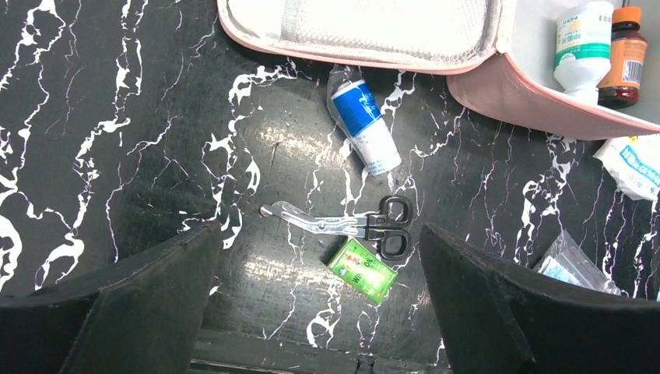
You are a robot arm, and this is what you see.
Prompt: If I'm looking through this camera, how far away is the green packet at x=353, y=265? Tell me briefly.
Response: Roughly 11.6 inches.

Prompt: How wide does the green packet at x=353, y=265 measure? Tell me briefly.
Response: 1.3 inches wide.

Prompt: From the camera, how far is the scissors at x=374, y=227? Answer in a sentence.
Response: The camera is 12.5 inches from the scissors at x=374, y=227.

